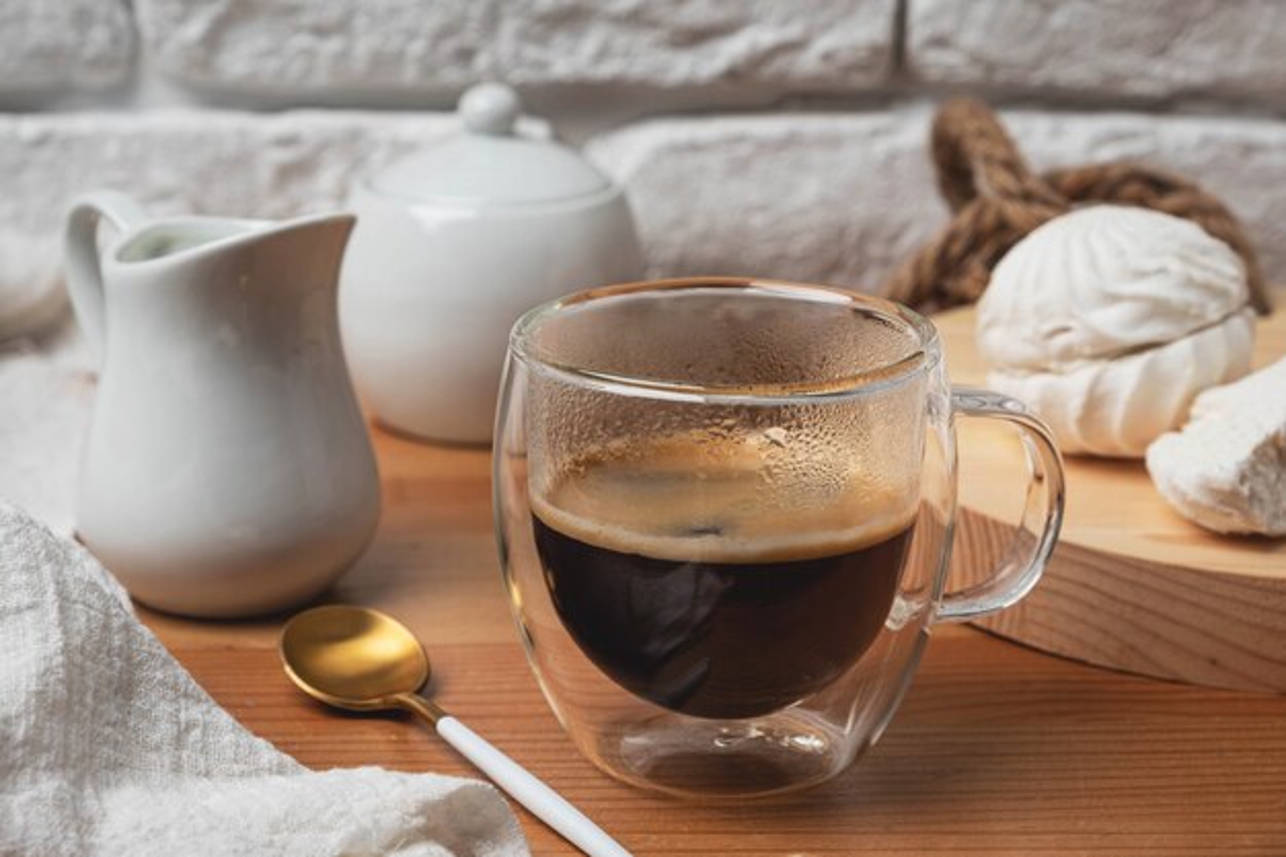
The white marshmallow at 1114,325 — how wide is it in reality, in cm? 6.3
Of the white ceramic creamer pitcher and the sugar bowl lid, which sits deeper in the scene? sugar bowl lid
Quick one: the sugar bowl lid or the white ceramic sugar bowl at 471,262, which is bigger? white ceramic sugar bowl
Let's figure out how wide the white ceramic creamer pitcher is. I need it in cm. 6.1
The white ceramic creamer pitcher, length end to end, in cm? 9.2
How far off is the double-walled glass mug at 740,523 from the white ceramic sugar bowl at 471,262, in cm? 19.4
